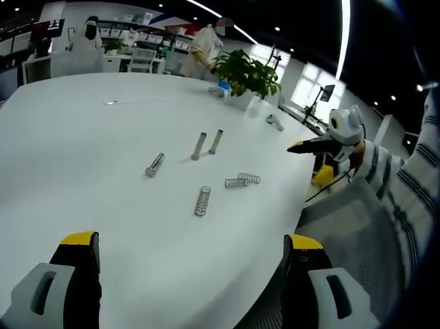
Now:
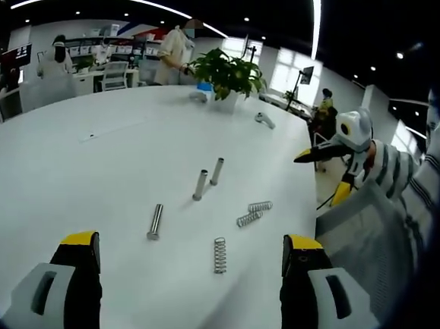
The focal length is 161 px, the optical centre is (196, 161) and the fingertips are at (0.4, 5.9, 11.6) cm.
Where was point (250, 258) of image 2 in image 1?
[231, 214]
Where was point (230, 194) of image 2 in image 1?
[225, 162]
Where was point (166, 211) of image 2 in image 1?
[166, 160]
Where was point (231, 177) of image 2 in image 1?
[230, 153]
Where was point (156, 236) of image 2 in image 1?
[153, 173]
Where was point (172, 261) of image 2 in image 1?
[161, 194]
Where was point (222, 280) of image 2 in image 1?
[200, 221]
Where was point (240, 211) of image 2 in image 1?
[230, 177]
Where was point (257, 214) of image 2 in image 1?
[245, 182]
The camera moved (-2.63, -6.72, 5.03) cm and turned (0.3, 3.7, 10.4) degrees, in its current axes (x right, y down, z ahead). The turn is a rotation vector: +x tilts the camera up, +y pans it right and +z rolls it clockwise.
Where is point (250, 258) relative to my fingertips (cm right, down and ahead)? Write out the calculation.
Same point in image 1: (231, 214)
Lens distortion: too large to triangulate
Estimated depth ≈ 19.4 cm
Right of the camera ≈ 7.9 cm
Down from the camera ≈ 14.1 cm
Offset = (right, down, depth) - fingertips = (7.9, 14.1, 19.4) - (0.4, 5.9, 11.6) = (7.5, 8.2, 7.8) cm
Would the fingertips close on that exact spot? no
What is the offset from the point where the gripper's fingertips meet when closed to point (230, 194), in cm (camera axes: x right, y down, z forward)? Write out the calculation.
Same point in image 1: (225, 162)
Lens distortion: small
With the camera's turn undone = (225, 162) rotated by (-0.3, -3.7, -10.4) degrees = (214, 159)
Parallax in y = 159 - 194 = -35 px
Pixels from centre = 159 - 161 = -2 px
Depth = (focal length × move down - pixels from centre × move ahead) / parallax = (161 × (-6.72) - (-2) × 5.03) / (-35) = (-1081.92 - (-10.06)) / (-35) = -1071.86 / (-35) = 30.6 cm
Right of the camera ≈ 6.8 cm
Down from the camera ≈ 6.4 cm
Offset = (right, down, depth) - fingertips = (6.8, 6.4, 30.6) - (0.4, 5.9, 11.6) = (6.4, 0.5, 19.0) cm
Would the fingertips close on that exact spot? no
